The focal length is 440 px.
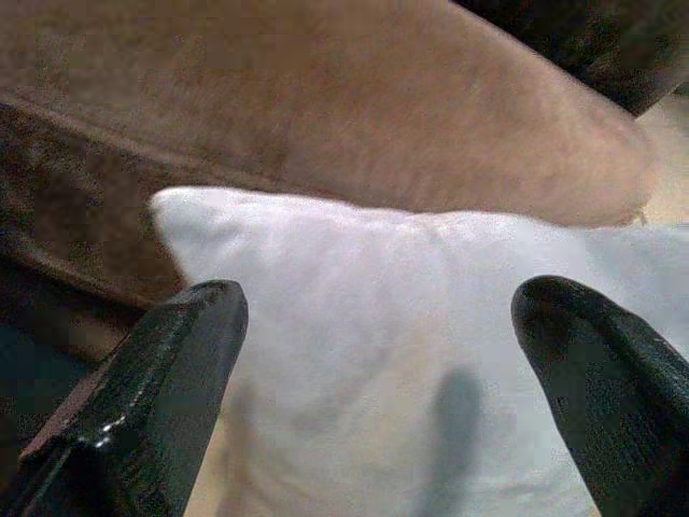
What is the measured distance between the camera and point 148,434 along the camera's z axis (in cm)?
6.1

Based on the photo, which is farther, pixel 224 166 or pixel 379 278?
pixel 224 166

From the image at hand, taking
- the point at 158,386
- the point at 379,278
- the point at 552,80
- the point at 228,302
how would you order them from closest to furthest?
the point at 158,386 → the point at 228,302 → the point at 379,278 → the point at 552,80

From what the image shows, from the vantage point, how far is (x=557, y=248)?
18.1 cm

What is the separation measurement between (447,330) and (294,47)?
154 mm

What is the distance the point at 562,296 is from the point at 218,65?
180 millimetres

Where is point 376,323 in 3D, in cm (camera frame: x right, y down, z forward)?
(0.9, 2.1, 14.7)

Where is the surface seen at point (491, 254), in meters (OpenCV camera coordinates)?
(0.053, -0.002, 0.166)

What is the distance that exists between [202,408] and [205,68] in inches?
6.71

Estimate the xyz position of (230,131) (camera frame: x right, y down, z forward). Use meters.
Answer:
(-0.055, -0.059, 0.204)

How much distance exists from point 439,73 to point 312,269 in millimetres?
157

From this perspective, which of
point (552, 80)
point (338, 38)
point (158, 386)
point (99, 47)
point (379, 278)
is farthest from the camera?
point (552, 80)

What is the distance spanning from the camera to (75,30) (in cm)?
19.3

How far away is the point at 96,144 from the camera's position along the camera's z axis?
21.1cm

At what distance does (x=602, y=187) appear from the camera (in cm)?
29.7

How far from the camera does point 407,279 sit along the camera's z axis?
0.501ft

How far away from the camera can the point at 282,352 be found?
0.478ft

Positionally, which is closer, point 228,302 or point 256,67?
point 228,302

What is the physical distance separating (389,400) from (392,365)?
0.45 inches

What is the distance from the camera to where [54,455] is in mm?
54

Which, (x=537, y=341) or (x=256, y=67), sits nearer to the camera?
(x=537, y=341)

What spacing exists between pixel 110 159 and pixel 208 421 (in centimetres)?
17.8

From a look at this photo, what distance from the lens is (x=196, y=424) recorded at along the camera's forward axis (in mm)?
76
